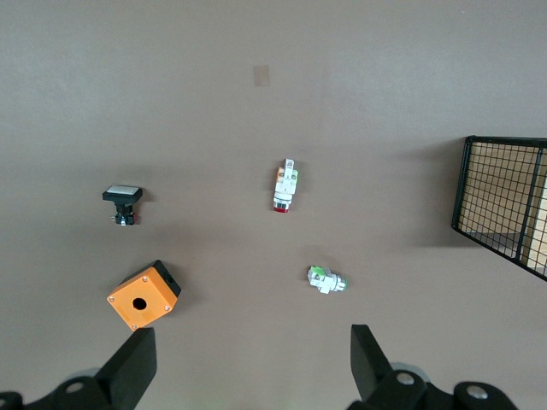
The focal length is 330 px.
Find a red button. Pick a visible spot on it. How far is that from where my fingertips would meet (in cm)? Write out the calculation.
Where the fingertips would meet: pixel (255, 333), depth ≈ 16.4 cm
Red button: pixel (285, 185), depth ≈ 50.3 cm
Ahead = object depth − fingertip depth = 50.3 − 16.4 = 33.9 cm
Right of the fingertips ≈ 2.4 cm
Down from the fingertips ≈ -9.7 cm
Total distance = √(ahead² + right² + down²) = √(33.9² + 2.4² + (-9.7)²) = 35.3 cm
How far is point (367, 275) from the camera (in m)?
0.58
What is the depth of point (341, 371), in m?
0.63
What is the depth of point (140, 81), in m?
0.49
